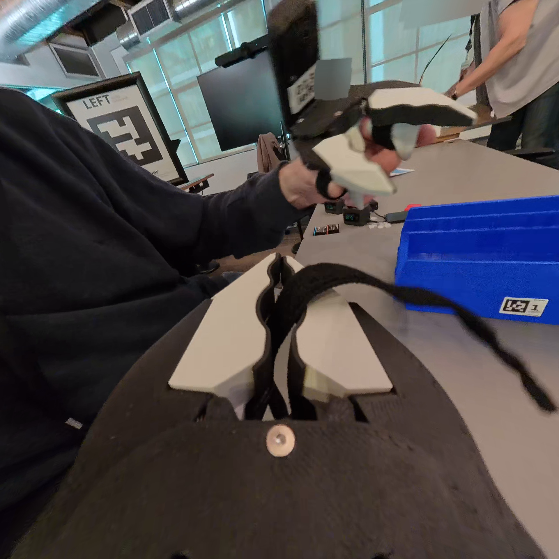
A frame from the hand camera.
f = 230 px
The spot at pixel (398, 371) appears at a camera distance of 6.8 cm.
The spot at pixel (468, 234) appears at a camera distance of 45.0 cm.
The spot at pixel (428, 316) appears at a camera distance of 36.5 cm.
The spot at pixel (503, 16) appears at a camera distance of 109.2 cm.
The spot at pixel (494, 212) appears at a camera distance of 41.9 cm.
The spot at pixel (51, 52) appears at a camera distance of 332.0 cm.
